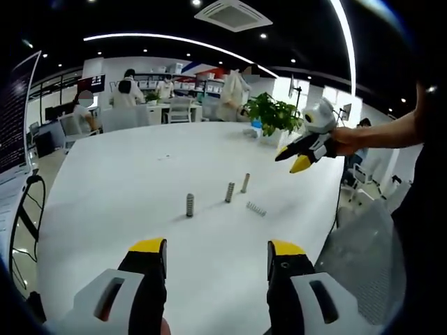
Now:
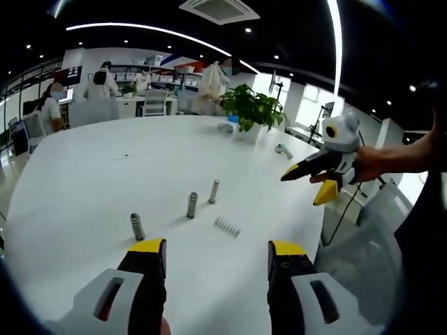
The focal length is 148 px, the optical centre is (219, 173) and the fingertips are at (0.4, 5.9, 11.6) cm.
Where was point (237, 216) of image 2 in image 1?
[264, 202]
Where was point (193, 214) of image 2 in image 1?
[230, 199]
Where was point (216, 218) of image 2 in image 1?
[247, 202]
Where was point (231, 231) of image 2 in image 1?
[258, 212]
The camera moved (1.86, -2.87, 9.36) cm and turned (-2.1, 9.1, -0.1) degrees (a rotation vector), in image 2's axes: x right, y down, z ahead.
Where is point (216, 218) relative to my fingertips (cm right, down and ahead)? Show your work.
In image 1: (247, 202)
Lens distortion: small
With the camera's turn undone = (247, 202) rotated by (2.1, -9.1, 0.1) degrees = (223, 196)
Disparity in y = 196 − 218 = -22 px
Pixels from centre = 196 − 173 = 23 px
Depth = (focal length × move down − pixels from centre × move ahead) ÷ disparity = (148 × (-2.87) − 23 × 9.36) ÷ (-22) = (-424.76 − 215.28) ÷ (-22) = -640.04 ÷ (-22) = 29.1 cm
Right of the camera ≈ -0.7 cm
Down from the camera ≈ 9.0 cm
Offset = (right, down, depth) − fingertips = (-0.7, 9.0, 29.1) − (0.4, 5.9, 11.6) = (-1.1, 3.1, 17.5) cm
If I closed now, would that point be between the fingertips? no
